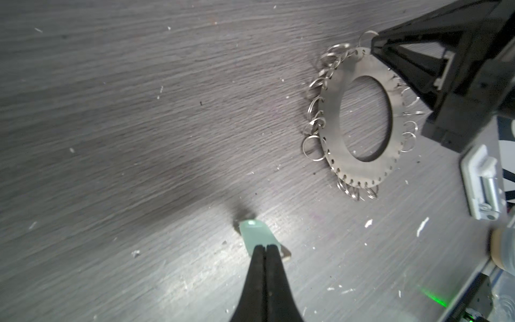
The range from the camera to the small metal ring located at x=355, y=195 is 8 in.
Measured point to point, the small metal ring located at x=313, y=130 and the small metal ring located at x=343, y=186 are 3 in apart.
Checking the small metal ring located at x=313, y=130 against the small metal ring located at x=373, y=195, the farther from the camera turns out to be the small metal ring located at x=373, y=195.
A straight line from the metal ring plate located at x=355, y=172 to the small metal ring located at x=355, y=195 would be 1 in long.
